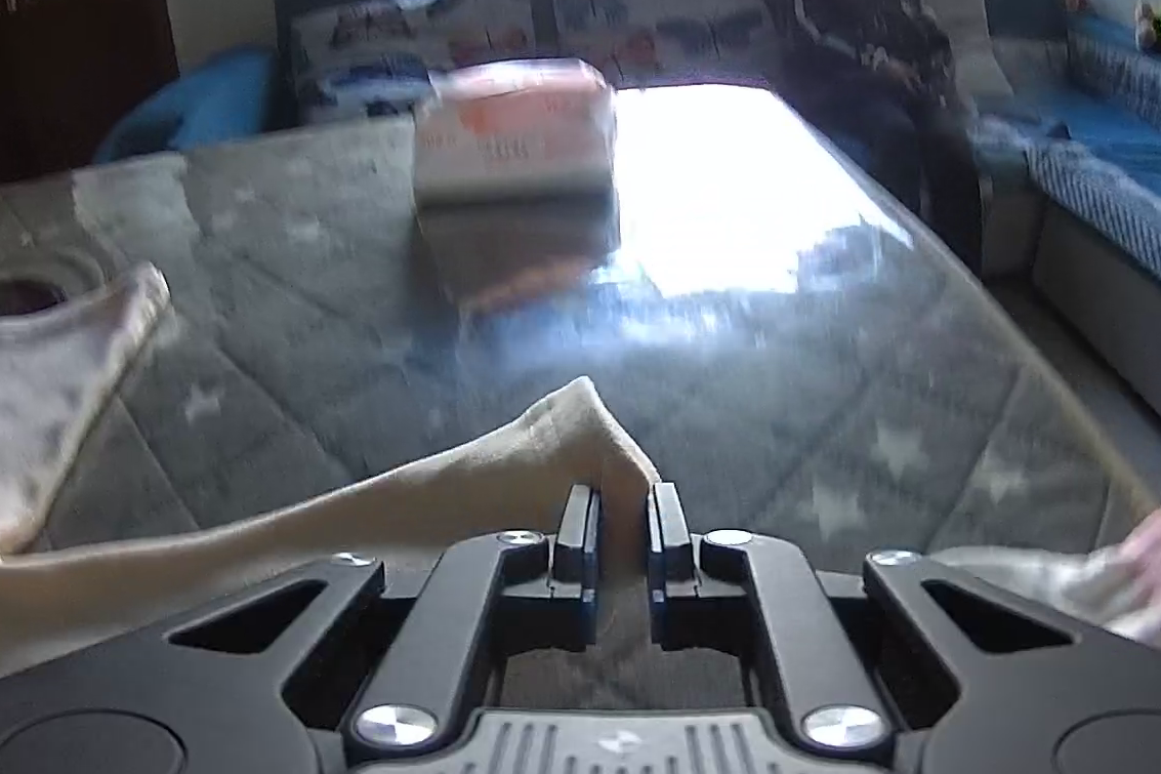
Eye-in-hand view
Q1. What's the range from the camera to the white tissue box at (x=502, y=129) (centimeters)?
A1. Close to 43.4 cm.

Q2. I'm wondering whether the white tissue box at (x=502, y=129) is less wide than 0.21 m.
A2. Yes.

